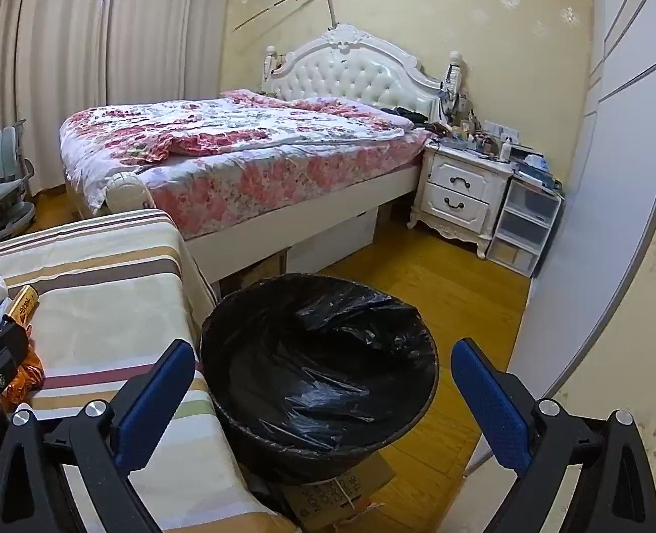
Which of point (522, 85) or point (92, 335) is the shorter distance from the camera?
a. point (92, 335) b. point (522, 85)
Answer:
a
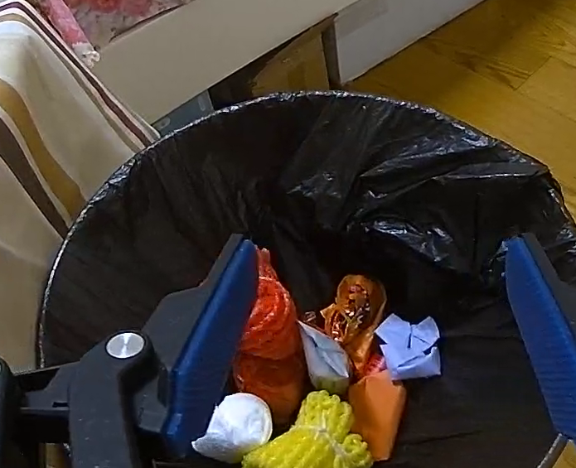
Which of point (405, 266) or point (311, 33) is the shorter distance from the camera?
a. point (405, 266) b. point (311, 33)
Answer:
a
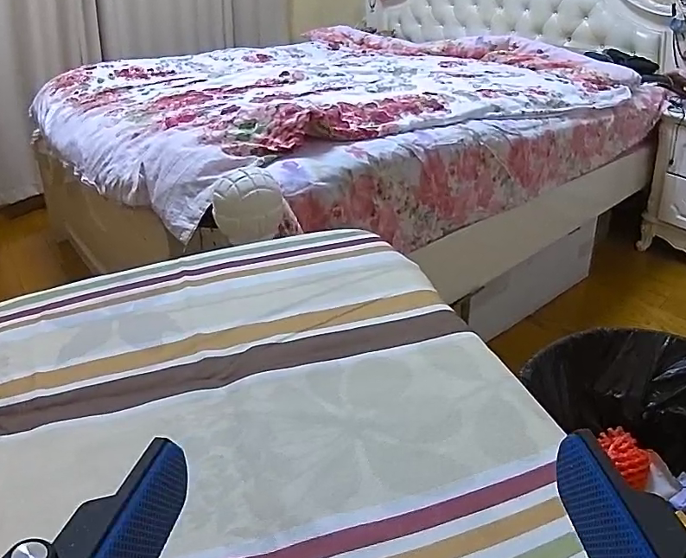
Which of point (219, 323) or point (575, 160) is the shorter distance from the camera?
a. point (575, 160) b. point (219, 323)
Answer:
b
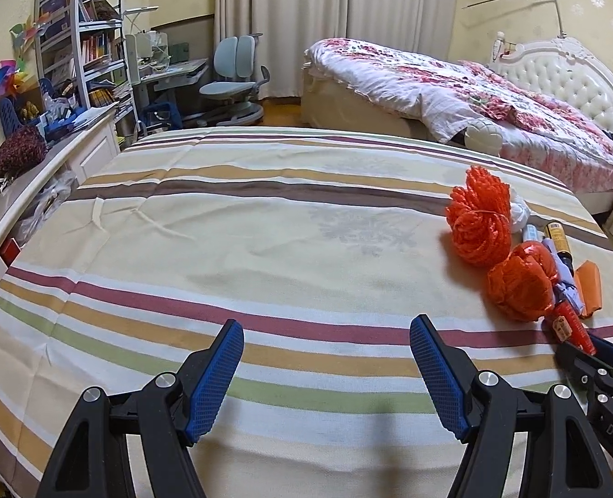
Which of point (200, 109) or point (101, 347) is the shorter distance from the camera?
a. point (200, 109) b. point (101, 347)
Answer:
b
